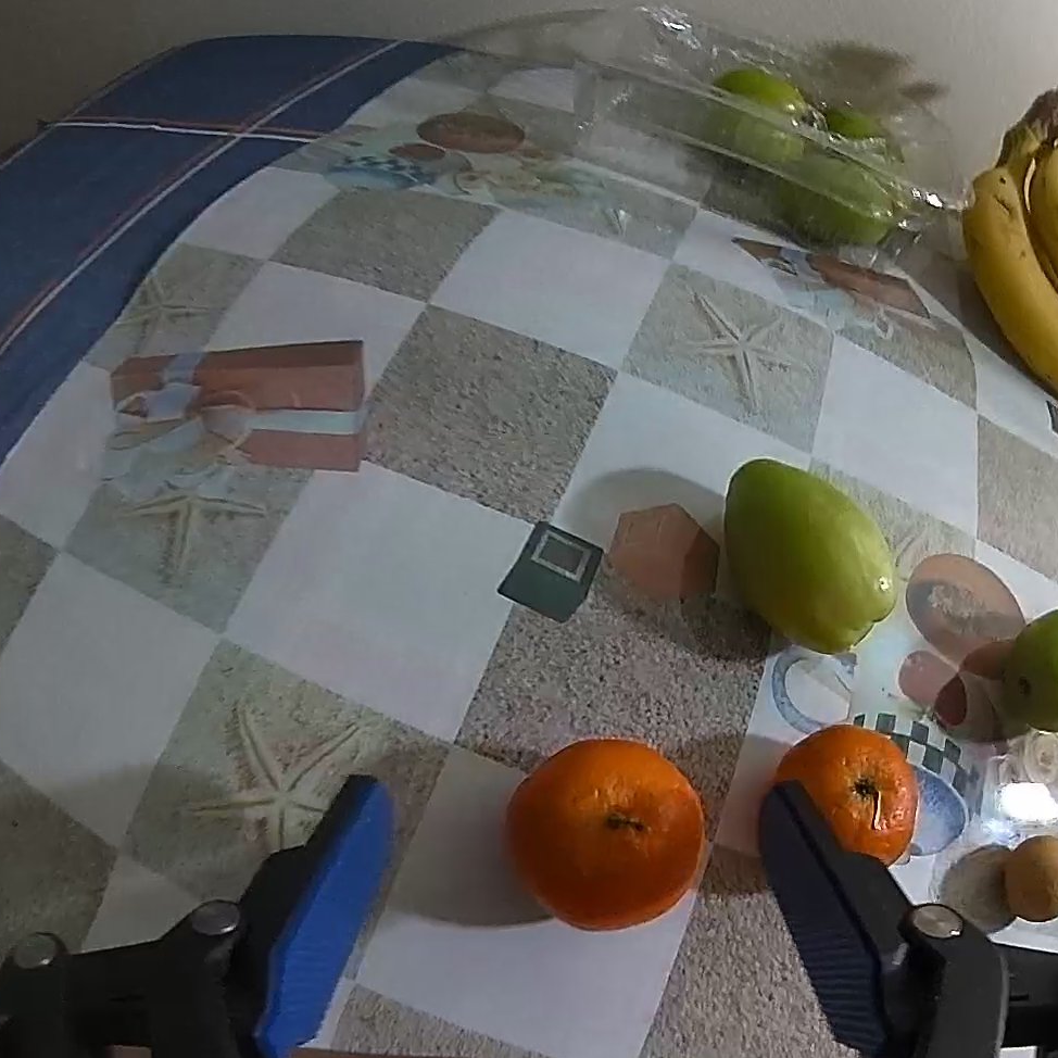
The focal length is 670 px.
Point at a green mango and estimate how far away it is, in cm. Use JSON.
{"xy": [814, 566], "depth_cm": 14.6}
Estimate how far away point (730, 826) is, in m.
0.15
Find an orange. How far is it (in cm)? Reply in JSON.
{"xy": [608, 831], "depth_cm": 11.7}
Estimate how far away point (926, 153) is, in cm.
24.8
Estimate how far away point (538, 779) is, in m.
0.13
